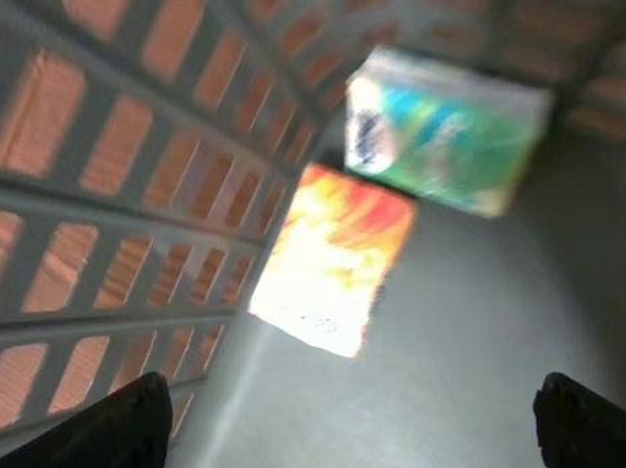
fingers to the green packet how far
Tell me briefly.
The gap is 112 mm.
